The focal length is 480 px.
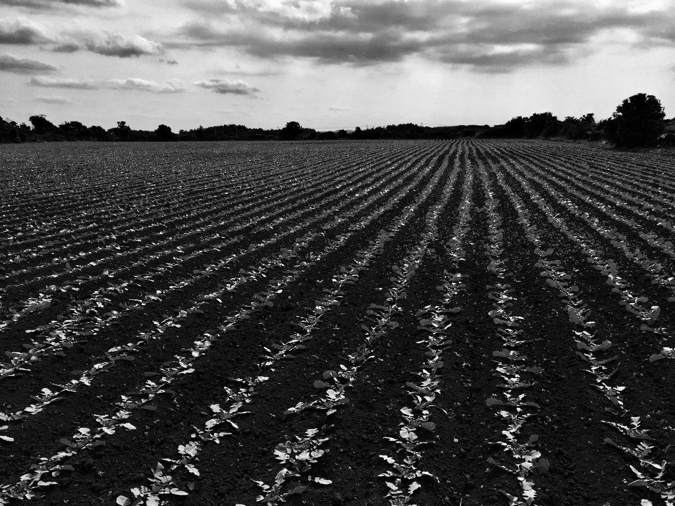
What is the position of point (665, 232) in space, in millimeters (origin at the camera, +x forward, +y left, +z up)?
(13805, -9490, 603)

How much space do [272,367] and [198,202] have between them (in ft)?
48.2

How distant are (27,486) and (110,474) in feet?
2.45

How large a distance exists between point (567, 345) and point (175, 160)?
41.2 meters

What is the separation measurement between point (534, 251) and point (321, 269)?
554 centimetres

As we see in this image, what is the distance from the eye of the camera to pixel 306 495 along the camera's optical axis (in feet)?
15.1

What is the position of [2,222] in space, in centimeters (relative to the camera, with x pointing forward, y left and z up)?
(1599, 1122, 103)

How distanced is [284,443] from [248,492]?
760mm

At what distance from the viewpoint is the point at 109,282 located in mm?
10031

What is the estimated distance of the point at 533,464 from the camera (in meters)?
4.89

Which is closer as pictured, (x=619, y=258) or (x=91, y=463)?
(x=91, y=463)

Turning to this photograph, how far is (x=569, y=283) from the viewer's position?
9.97 m

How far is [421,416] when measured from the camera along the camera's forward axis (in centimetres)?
578

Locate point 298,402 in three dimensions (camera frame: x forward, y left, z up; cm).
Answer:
(614, 50, -193)

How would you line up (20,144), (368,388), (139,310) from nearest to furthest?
1. (368,388)
2. (139,310)
3. (20,144)

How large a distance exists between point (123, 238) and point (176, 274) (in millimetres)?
4025

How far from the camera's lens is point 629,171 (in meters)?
29.6

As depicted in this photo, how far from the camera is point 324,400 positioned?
613 centimetres

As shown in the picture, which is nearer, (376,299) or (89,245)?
(376,299)

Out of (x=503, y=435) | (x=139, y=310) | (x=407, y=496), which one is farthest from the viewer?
(x=139, y=310)

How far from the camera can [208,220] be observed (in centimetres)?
1666

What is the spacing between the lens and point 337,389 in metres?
6.38

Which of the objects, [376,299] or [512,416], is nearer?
[512,416]
